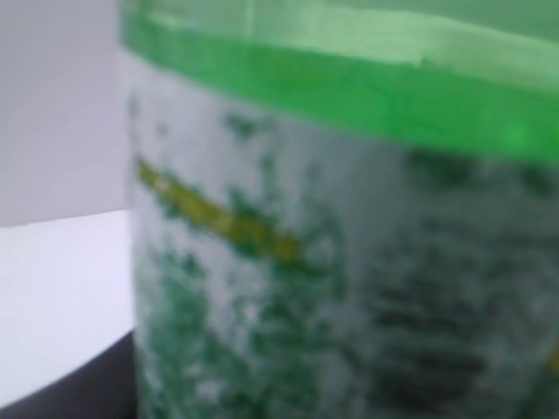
1. Range to the spot at (x=106, y=23)? Round it. Write numbers in words.
Thirty-four centimetres.
2. Could you work out the distance between the spot at (x=44, y=87) and the spot at (x=3, y=137)? Round it. Write numbers in words.
Six centimetres.
3. Can you tell me whether the spot at (x=123, y=327) or the spot at (x=3, y=137) is closer to the camera?
The spot at (x=123, y=327).
4. In this picture, how far from the camera is the spot at (x=44, y=87)? Round it. Write numbers in words.
Thirty-six centimetres.
